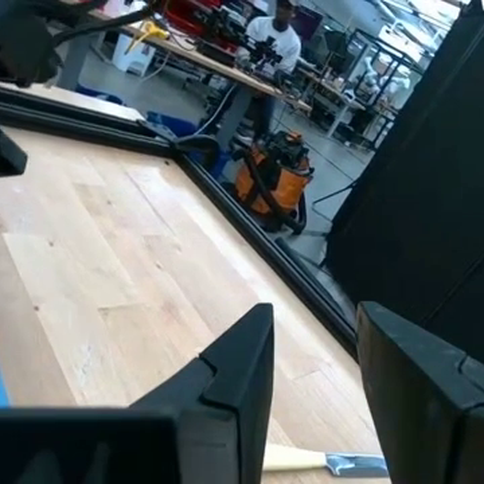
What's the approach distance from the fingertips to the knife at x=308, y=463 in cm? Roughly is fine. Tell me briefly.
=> Around 15 centimetres forward.
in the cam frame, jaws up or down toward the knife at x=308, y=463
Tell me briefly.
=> Looks like down.
